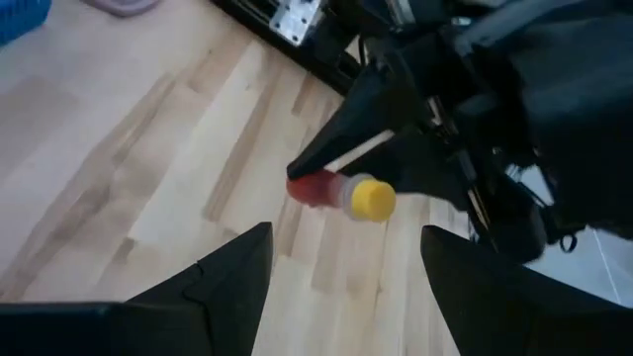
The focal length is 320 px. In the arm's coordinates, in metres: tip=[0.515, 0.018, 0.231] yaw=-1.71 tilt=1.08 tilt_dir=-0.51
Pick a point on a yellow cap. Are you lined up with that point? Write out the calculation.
Yellow cap: at (374, 201)
Where the gripper would land, going straight down: (186, 333)
Offset right in the picture ≈ 0.010 m
Offset up in the picture ≈ 0.016 m
Picture right, in the arm's axes = (cos(yaw), sin(yaw)) = (cos(-1.71), sin(-1.71)) = (-0.139, -0.990)
Picture up, in the arm's axes = (-sin(yaw), cos(yaw)) = (0.990, -0.139)
Move = offset right * picture right + offset up * picture up = 0.010 * (-0.139, -0.990) + 0.016 * (0.990, -0.139) = (0.014, -0.012) m
Goal = tip + move = (0.515, 0.018) + (0.014, -0.012) = (0.529, 0.006) m
Distance to move = sqrt(0.014^2 + (-0.012)^2) = 0.018 m
Lined up (within 0.02 m)? 0.018 < 0.02, so yes
